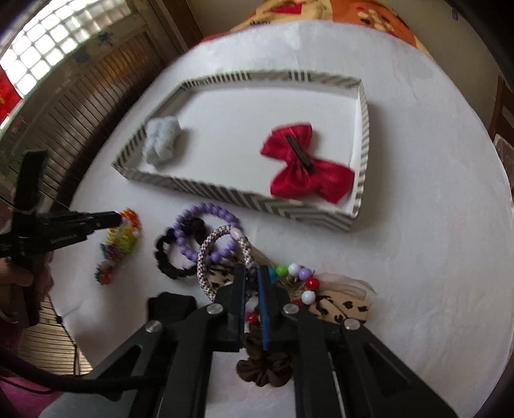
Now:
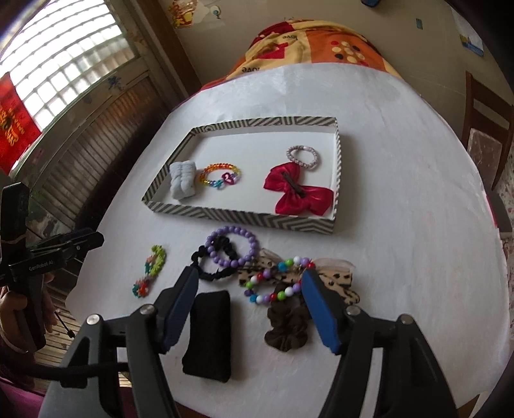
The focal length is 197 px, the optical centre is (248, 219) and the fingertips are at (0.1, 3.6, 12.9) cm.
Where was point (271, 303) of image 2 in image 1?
[250, 325]
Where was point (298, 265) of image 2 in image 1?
[294, 277]
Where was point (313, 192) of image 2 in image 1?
[326, 168]
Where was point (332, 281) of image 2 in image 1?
[340, 313]
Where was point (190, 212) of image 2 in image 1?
[162, 181]
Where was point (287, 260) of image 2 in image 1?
[278, 267]
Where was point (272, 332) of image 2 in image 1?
[246, 364]
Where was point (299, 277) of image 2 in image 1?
[293, 295]
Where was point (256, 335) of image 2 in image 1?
[227, 358]
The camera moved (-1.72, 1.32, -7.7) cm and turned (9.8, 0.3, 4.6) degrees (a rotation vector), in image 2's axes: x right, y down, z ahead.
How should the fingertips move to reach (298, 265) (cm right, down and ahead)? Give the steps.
Match in image 1: (294, 277)
Lens distortion: small
Corrected for the turn = (294, 277) rotated by (-9.8, -0.3, -4.6) degrees = (302, 312)
Disparity in y = 312 - 265 = 47 px
Pixels from centre = 312 - 219 = 93 px
Depth = (focal length · move down - pixels from centre · move ahead) / disparity = (197 · 1.32 - 93 · (-7.7)) / 47 = (260.04 - (-716.1)) / 47 = 976.14 / 47 = 20.8 cm
Right of the camera ≈ 5.6 cm
Down from the camera ≈ 5.1 cm
Offset = (right, down, depth) - fingertips = (5.6, 5.1, 20.8) - (0.1, 3.6, 12.9) = (5.5, 1.5, 7.9) cm
Between the fingers? no
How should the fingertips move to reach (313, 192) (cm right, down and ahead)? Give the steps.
Match in image 1: (326, 168)
Lens distortion: small
Corrected for the turn = (326, 168) rotated by (-9.8, -0.3, -4.6) degrees = (320, 197)
Disparity in x = 320 - 313 = 7 px, too small to triangulate
Depth ≈ 25.6 cm
Right of the camera ≈ 8.8 cm
Down from the camera ≈ -3.8 cm
Offset = (right, down, depth) - fingertips = (8.8, -3.8, 25.6) - (0.1, 3.6, 12.9) = (8.7, -7.4, 12.7) cm
Between the fingers? no
